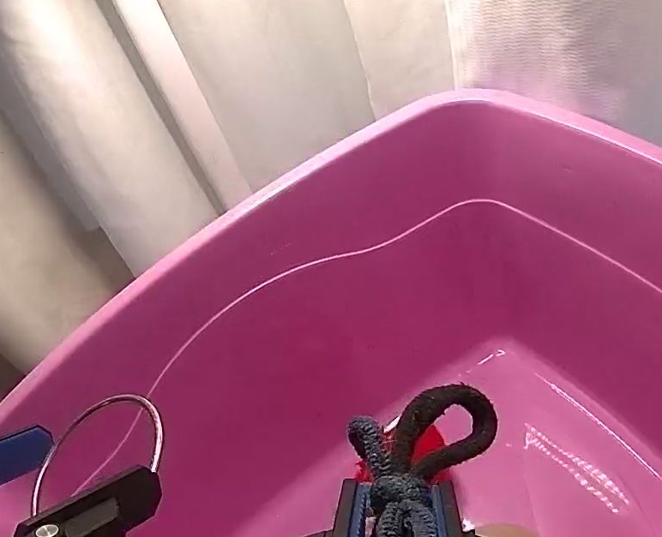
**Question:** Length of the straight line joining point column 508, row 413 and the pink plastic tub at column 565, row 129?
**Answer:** About 19.3 cm apart.

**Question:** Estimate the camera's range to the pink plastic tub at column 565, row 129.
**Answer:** I'd estimate 22.6 cm.

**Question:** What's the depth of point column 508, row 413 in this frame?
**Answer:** Close to 32.7 cm.

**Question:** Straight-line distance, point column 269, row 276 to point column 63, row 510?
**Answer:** They're about 16.5 cm apart.

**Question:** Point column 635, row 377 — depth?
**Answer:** I'd estimate 25.7 cm.

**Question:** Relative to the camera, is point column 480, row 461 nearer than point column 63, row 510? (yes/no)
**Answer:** No

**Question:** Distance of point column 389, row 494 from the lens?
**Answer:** That's 10.7 cm.

